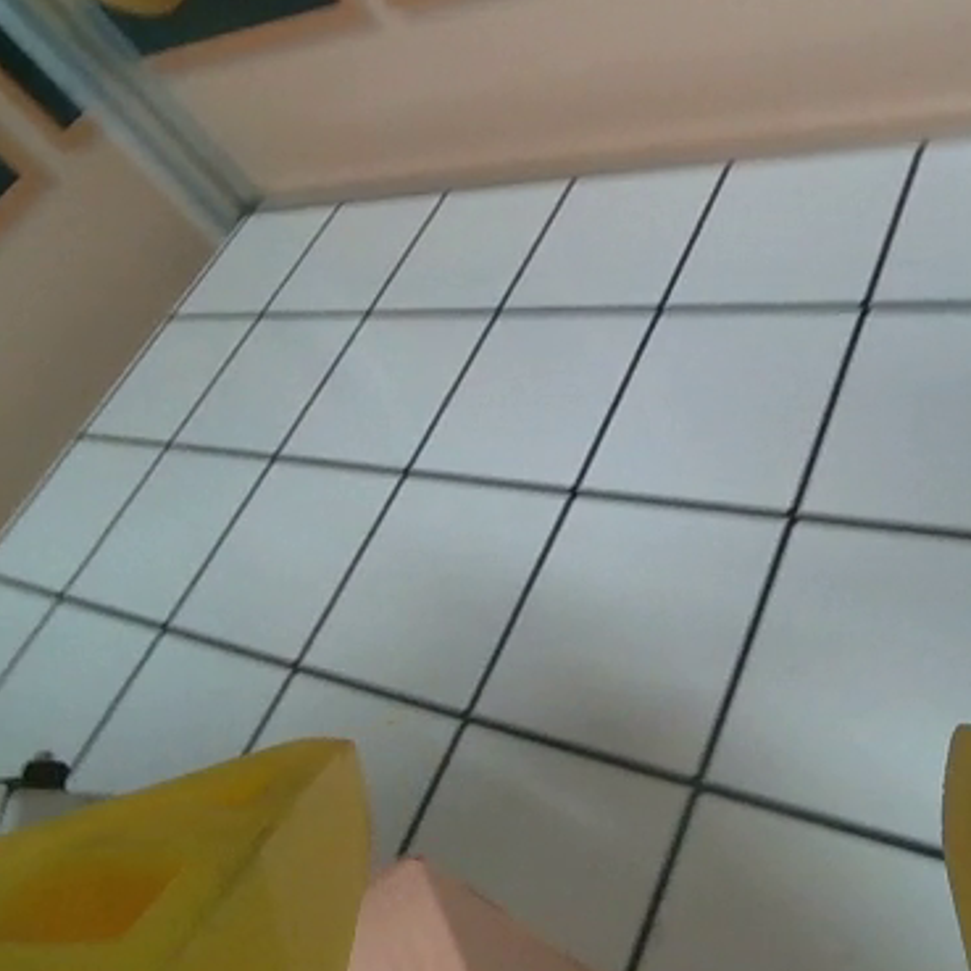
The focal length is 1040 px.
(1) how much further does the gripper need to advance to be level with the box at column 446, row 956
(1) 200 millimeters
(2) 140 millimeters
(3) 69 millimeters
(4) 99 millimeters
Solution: 3
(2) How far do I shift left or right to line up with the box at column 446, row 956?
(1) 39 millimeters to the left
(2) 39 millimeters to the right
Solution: 1
